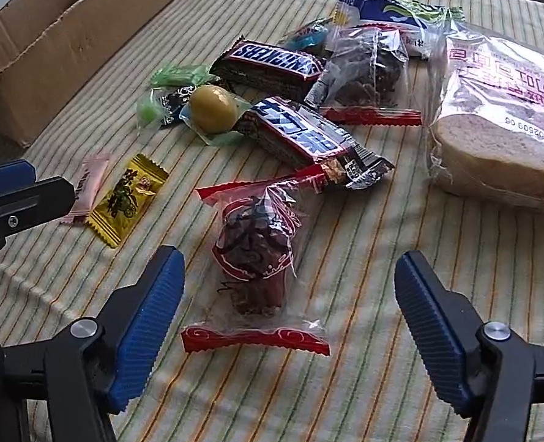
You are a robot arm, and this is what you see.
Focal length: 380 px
Estimate how far from the lens the surface at (x=133, y=121) is. Measure in mm.
Answer:
It's 224 mm away.
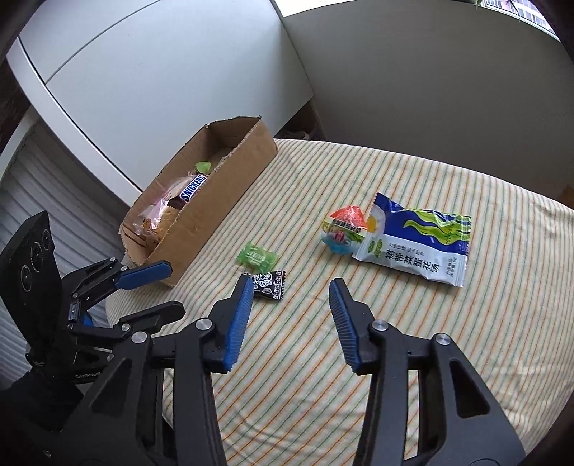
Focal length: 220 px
Estimate how far from the lens the surface at (x=306, y=372) is. Measure in mm.
Answer:
It's 148 mm away.
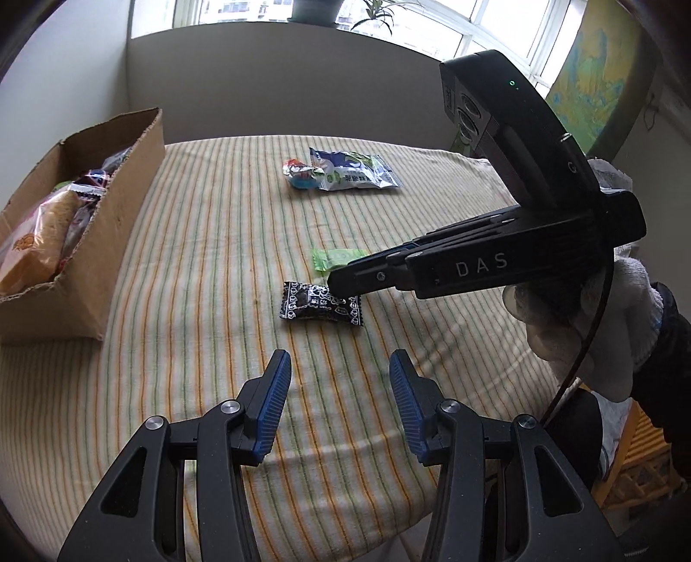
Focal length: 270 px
Estimate how far from the lens the surface at (x=311, y=343) is. Measure in mm.
Answer:
It's 153 mm away.
